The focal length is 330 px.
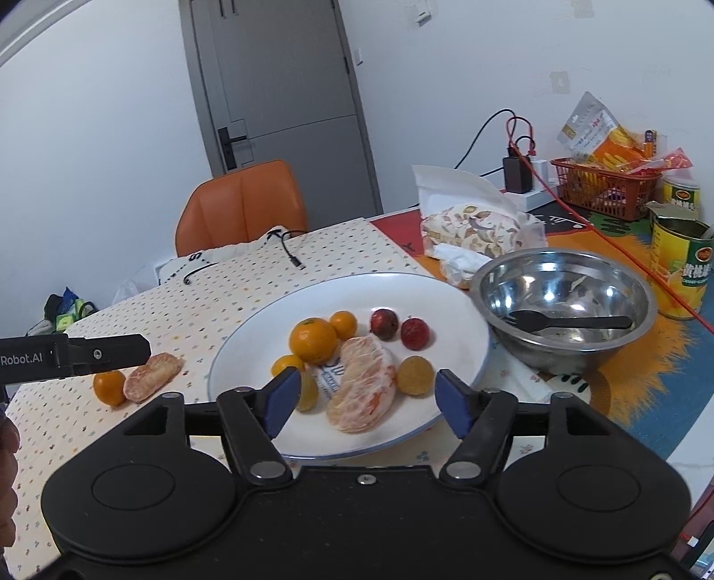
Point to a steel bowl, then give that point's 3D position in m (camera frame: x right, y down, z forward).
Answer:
[563, 286], at (0.169, -0.007, 0.251)

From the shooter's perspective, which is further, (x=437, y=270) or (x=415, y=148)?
(x=415, y=148)

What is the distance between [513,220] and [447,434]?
0.237 m

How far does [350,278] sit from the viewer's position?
12.61 inches

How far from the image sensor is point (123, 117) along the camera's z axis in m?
1.240

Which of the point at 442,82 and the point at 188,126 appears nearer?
the point at 442,82

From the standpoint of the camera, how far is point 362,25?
1.252 m

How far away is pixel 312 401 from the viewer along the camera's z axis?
222 mm

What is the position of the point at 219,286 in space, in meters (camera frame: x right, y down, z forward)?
(-0.238, -0.013, 0.499)

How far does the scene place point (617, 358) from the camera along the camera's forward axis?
0.662ft

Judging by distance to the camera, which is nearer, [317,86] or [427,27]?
[427,27]

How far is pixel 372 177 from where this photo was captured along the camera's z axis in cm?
186.3

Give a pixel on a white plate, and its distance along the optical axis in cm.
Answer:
(455, 321), 24.6 cm

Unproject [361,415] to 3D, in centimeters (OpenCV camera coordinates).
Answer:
(-0.4, 7.3, 19.3)

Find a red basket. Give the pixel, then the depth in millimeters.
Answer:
(603,188), 447 millimeters

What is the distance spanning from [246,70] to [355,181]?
0.911 meters

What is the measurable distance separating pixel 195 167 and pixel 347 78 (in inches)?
38.13

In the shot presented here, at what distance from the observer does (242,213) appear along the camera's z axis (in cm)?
99.8

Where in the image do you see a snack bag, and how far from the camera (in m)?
[469,232], 0.356 m

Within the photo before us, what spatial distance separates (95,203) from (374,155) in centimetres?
163.7

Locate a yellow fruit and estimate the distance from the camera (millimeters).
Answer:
(416, 376), 207 millimeters

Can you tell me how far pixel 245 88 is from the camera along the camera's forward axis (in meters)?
1.431
